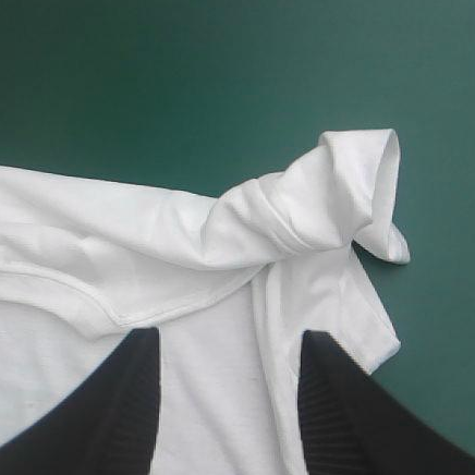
What left-right shift would put the TCP in line with the bunched sleeve located at x=333, y=198 (metres)?
=> right: 0.054
What's the distance to the bunched sleeve located at x=333, y=198 from the camera position (metres)? Leave out the unit.
=> 0.271
